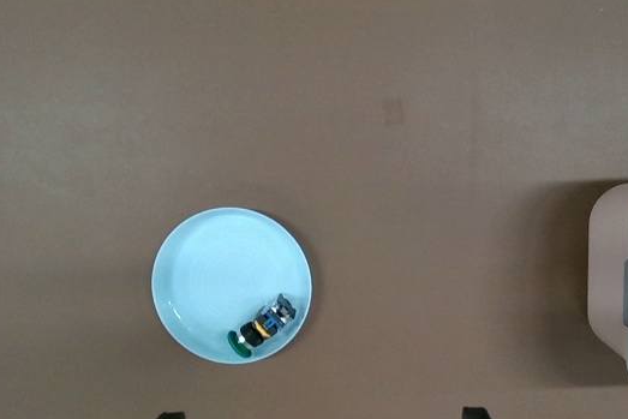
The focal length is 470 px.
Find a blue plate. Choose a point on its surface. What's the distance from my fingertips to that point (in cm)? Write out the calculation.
Where the fingertips would meet: pixel (327, 418), depth ≈ 16.4 cm
Blue plate: pixel (228, 258), depth ≈ 55.2 cm
Ahead = object depth − fingertip depth = 55.2 − 16.4 = 38.8 cm
Right of the fingertips ≈ -14.2 cm
Down from the fingertips ≈ -4.3 cm
Straight-line distance = √(ahead² + right² + down²) = √(38.8² + (-14.2)² + (-4.3)²) = 41.5 cm
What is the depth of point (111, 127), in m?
0.533
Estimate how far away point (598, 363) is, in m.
0.578
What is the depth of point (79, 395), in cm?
57.3
